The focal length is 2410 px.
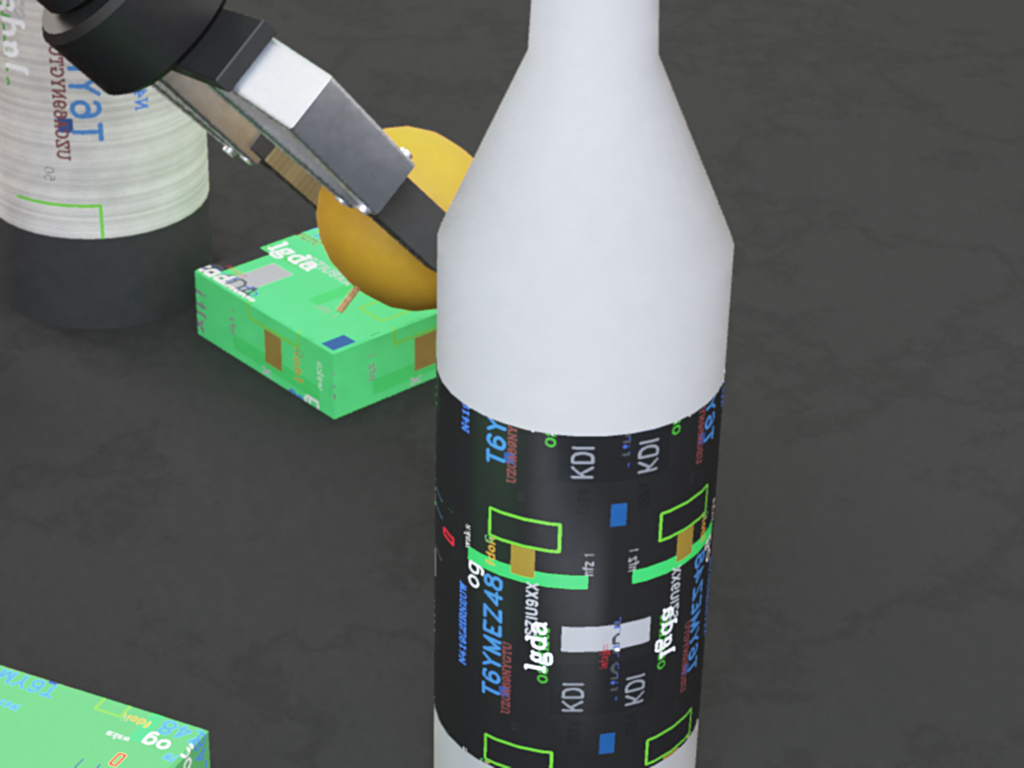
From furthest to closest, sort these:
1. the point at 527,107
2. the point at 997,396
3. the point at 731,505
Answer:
the point at 997,396 → the point at 731,505 → the point at 527,107

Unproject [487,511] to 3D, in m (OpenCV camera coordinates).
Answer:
(-0.006, 0.033, 0.622)

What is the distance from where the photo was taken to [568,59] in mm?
577

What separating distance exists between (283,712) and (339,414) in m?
0.179

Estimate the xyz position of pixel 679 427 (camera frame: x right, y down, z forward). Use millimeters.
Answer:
(42, 11, 610)

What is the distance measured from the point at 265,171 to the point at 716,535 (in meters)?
0.346

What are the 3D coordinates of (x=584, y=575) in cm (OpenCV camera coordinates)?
(1.9, 4.9, 62.2)

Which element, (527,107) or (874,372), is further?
(874,372)

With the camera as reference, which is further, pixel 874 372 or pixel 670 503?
pixel 874 372

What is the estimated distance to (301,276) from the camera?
0.937 meters

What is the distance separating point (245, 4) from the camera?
1.273 m

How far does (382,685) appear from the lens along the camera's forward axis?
2.488 ft

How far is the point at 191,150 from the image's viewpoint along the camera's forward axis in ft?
3.111

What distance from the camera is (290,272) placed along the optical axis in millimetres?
940

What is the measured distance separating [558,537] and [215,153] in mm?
532

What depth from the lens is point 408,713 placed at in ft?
2.448

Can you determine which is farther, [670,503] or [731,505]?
[731,505]

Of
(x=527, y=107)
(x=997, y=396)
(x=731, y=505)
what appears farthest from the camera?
(x=997, y=396)

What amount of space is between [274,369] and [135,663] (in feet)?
0.601

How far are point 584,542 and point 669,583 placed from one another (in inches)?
1.22

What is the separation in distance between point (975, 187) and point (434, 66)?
0.282m

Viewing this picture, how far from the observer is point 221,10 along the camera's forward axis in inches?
28.51

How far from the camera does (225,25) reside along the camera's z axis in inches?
28.18
